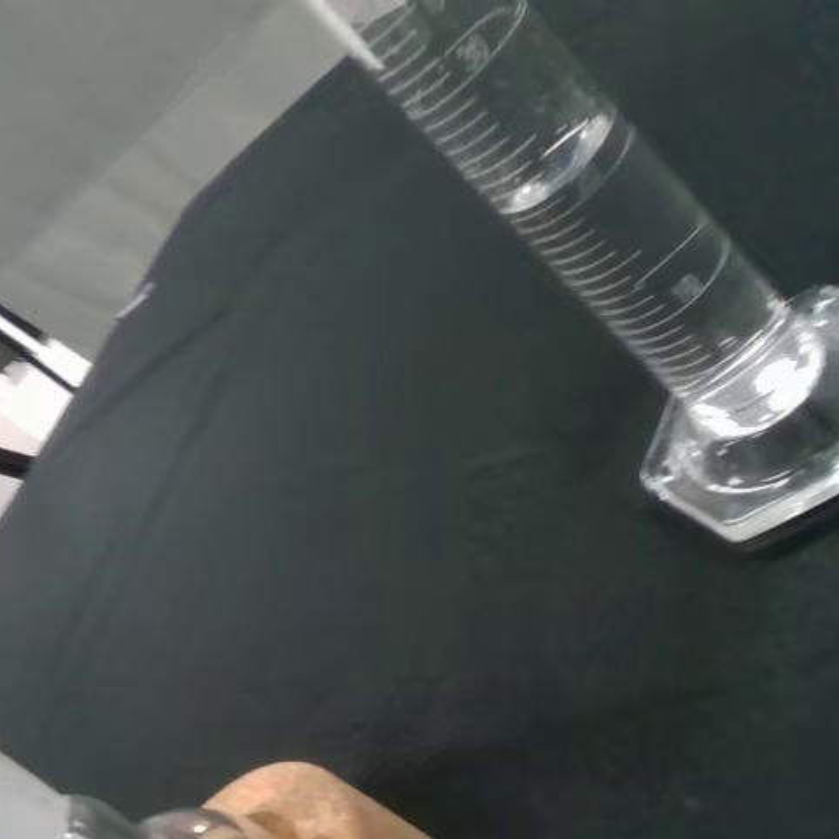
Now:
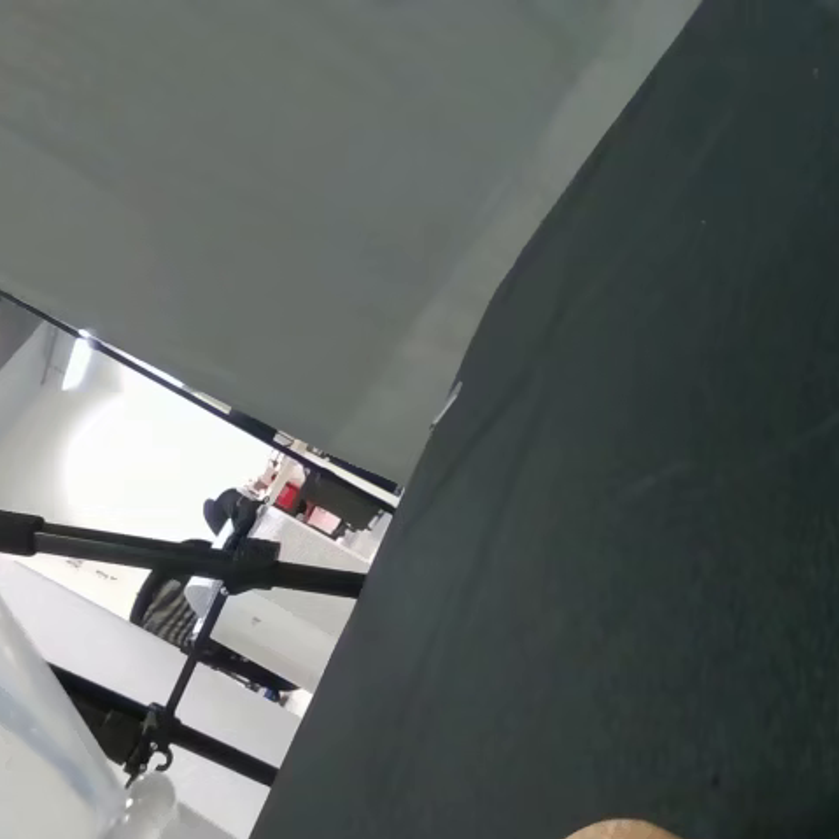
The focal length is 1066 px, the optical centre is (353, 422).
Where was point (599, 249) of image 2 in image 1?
[307, 205]
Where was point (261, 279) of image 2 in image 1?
out of view
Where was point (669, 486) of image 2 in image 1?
[348, 471]
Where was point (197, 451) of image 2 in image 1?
out of view
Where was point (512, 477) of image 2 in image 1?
[202, 409]
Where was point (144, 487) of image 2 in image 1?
out of view
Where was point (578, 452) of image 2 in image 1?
[270, 409]
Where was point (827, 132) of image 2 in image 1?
hidden
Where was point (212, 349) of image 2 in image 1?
out of view
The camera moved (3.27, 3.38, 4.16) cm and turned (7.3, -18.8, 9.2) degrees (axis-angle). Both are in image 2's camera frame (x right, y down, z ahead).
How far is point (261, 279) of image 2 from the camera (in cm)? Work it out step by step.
Match in image 1: out of view, so can't triangulate
Estimated depth ≈ 177.5 cm
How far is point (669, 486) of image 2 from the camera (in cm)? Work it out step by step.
Match in image 1: (348, 471)
Lens distortion: small
With the camera's turn undone = (348, 471) rotated by (-7.3, 18.8, -9.2) degrees = (732, 587)
Disparity in y = 587 − 486 = 101 px
Pixels from centre = 587 − 422 = 165 px
Depth = (focal length × move down − pixels from centre × move ahead) / disparity = (1066 × 3.38 − 165 × 4.16) / 101 = (3603.08 − 686.4) / 101 = 2916.68 / 101 = 28.9 cm
